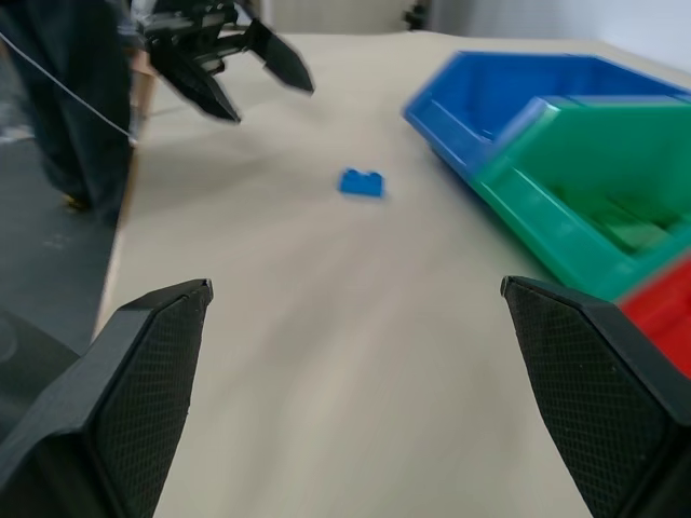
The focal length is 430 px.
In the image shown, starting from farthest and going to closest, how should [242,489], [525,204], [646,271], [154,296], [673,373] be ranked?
[525,204]
[646,271]
[242,489]
[154,296]
[673,373]

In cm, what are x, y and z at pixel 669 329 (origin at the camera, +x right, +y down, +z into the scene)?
(13.9, 3.0, 17.7)

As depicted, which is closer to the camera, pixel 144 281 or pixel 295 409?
pixel 295 409

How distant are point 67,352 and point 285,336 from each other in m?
0.290

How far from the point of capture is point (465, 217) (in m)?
0.297

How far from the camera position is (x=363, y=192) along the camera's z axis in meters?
0.305

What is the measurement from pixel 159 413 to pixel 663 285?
20.1 centimetres

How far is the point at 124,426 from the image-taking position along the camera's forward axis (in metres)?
0.060

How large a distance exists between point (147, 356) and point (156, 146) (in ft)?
1.018

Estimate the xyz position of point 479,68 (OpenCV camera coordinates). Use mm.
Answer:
(115, -156, 349)

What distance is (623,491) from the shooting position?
6.2 centimetres

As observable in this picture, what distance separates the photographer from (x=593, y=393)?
0.069 meters

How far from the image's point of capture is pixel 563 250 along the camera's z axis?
224 millimetres

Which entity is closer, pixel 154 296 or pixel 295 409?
pixel 154 296

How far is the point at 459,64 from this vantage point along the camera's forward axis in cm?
34.1

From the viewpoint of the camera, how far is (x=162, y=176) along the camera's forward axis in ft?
1.003

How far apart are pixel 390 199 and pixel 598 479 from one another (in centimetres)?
25.6

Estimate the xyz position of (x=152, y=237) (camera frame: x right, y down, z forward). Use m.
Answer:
(-0.112, -0.012, 0.256)

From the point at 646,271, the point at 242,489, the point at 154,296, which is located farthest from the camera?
the point at 646,271

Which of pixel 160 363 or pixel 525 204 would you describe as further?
pixel 525 204

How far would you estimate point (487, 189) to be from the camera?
0.874ft

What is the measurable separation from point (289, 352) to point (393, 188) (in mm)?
169

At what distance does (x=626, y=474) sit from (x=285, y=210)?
249mm
